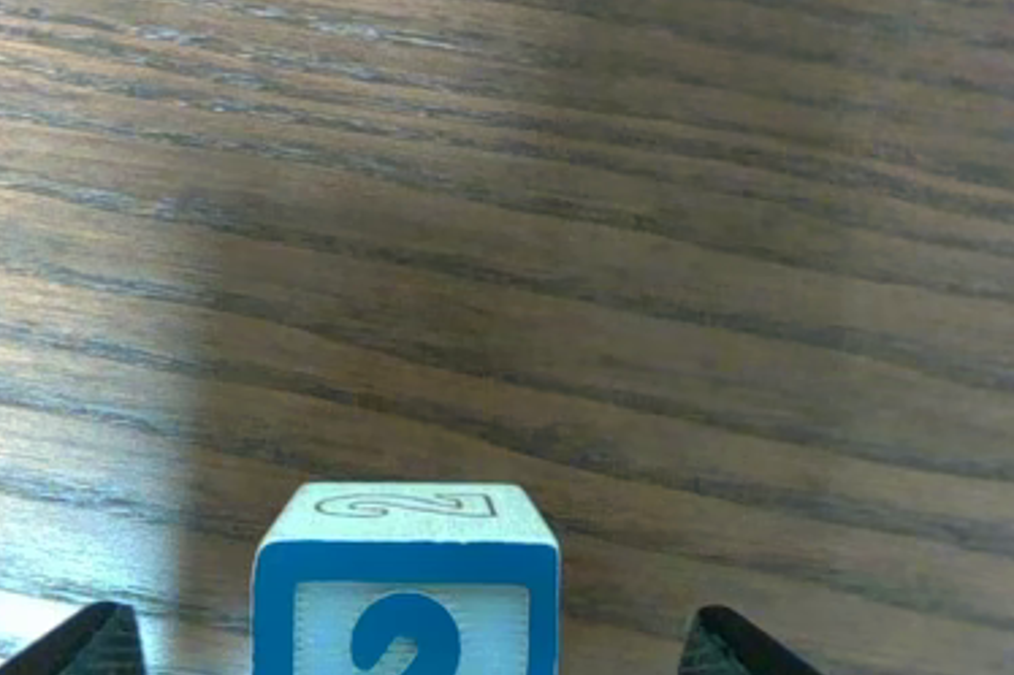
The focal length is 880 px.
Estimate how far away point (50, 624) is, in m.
0.116
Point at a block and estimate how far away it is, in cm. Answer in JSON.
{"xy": [405, 573], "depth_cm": 8.4}
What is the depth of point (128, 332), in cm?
11.6
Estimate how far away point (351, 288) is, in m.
0.115
